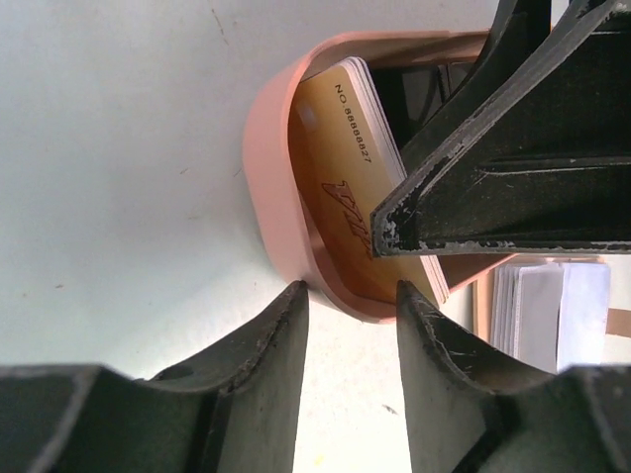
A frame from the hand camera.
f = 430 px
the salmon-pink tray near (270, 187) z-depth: 142 mm
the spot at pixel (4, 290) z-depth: 132 mm
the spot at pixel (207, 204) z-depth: 160 mm
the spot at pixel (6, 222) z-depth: 131 mm
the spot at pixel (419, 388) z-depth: 86 mm
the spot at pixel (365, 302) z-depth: 149 mm
